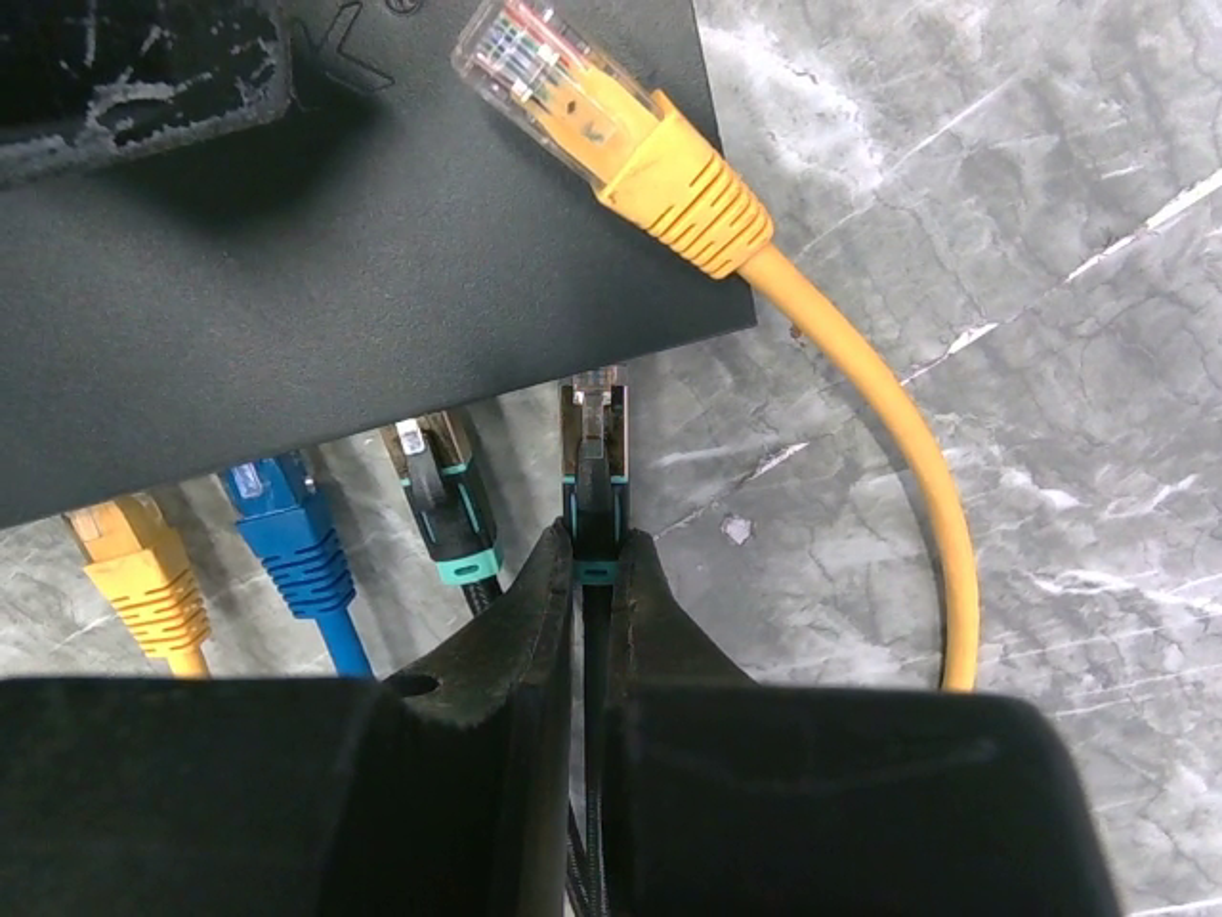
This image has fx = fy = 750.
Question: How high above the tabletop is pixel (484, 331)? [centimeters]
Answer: Its height is 2.6 cm.

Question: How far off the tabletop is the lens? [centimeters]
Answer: It's 13.5 cm up.

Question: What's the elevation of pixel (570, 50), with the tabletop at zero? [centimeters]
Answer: It's 4.7 cm up.

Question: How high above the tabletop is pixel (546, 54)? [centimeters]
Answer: Its height is 4.8 cm.

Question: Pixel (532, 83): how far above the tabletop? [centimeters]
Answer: It's 4.7 cm up.

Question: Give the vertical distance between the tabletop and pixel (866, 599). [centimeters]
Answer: Its height is 0.0 cm.

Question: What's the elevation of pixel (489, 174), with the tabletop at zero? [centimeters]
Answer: Its height is 2.6 cm.

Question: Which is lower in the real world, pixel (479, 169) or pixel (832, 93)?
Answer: It's pixel (832, 93).

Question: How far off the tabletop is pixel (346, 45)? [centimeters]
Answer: It's 2.6 cm up.

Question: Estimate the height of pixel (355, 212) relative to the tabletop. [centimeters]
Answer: Its height is 2.6 cm.

